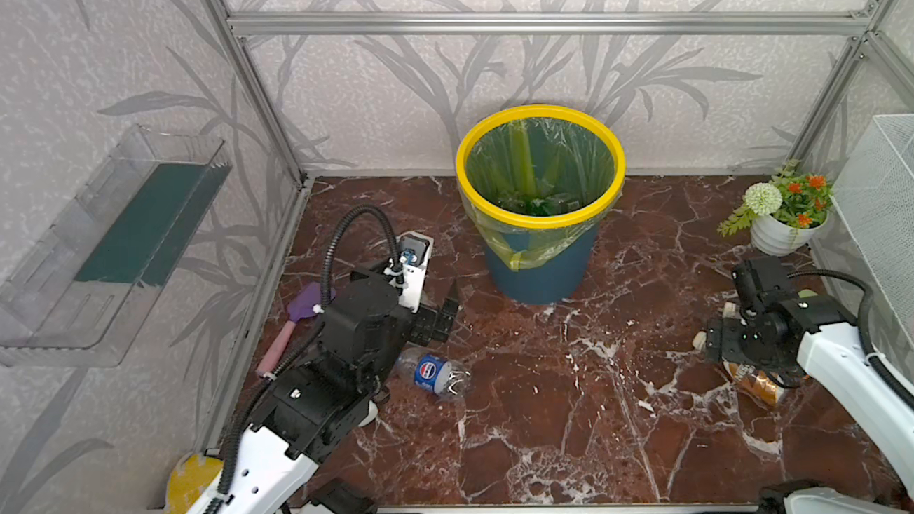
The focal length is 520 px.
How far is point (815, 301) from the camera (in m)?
0.604
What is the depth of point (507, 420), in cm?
86.9
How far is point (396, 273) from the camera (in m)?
0.575
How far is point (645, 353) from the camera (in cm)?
94.9
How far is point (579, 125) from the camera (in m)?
0.923
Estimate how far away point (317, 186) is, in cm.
123.2
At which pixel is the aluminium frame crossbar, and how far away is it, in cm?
(277, 20), 97.3 cm
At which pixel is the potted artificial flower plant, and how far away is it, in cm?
(780, 213), 99.9 cm
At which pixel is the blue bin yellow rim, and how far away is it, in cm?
(536, 181), 103.6 cm
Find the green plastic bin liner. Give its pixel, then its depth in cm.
(538, 166), 100.9 cm
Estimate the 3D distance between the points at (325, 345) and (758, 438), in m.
0.714
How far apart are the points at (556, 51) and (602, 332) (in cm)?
56.6
